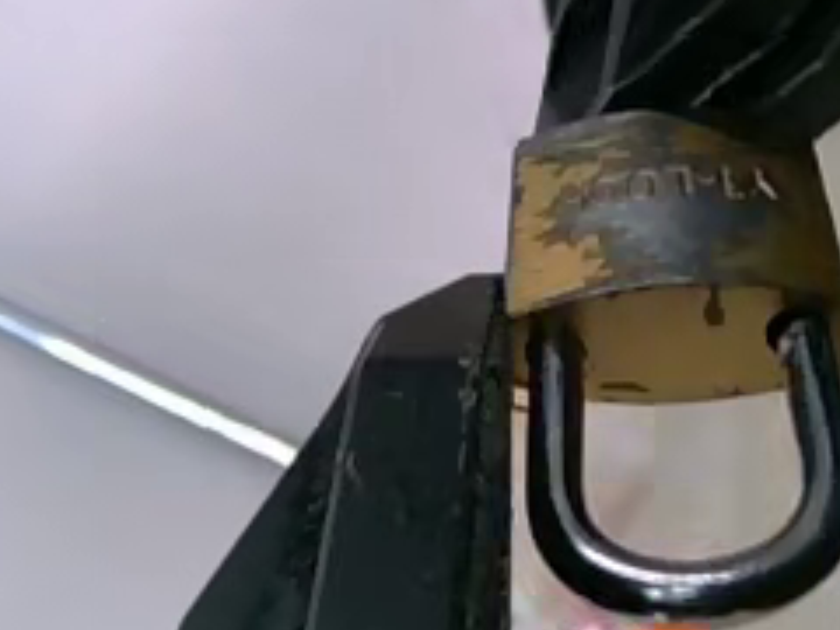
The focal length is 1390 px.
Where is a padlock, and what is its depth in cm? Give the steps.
Location: (677, 271)
Edge pixels: (668, 117), (696, 617)
Size in pixels = √((696 - 668)² + (617 - 117)²) = 501 px
Actual size ≈ 3.4 cm
Depth = focal length · actual size / size in pixels = 1390 · 3.4 / 501 = 9.4 cm
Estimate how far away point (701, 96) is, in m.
0.102
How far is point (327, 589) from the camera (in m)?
0.065
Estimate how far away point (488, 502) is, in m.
0.072
